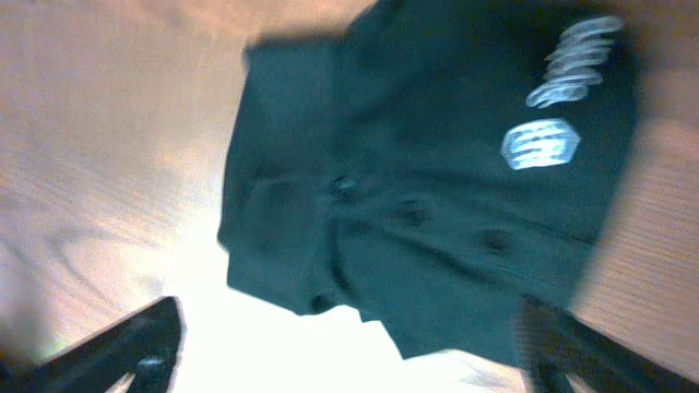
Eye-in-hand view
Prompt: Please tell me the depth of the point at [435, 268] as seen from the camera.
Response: 20 centimetres

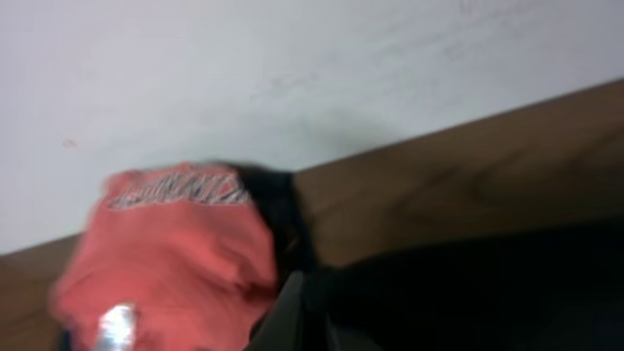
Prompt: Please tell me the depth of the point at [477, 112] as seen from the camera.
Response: 41 centimetres

